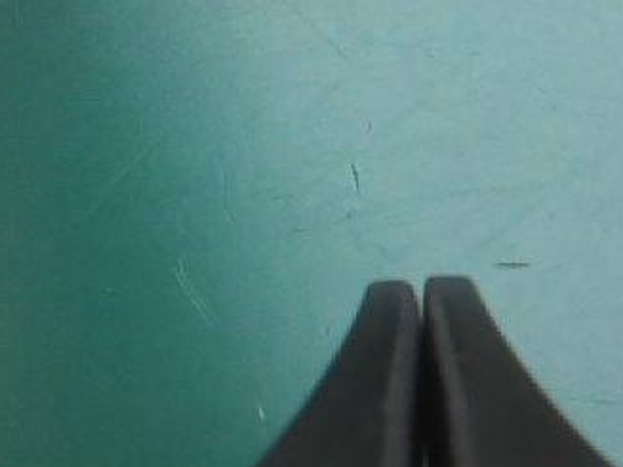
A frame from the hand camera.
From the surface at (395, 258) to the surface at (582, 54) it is 87 mm.
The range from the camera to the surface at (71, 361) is 262 mm.
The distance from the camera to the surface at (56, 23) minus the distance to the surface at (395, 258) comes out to 40 mm.
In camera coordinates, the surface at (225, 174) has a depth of 277 mm.
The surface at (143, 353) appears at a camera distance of 260 mm.
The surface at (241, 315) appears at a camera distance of 261 mm.
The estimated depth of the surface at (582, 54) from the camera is 279 mm.
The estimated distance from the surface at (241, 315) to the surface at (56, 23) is 115 mm.
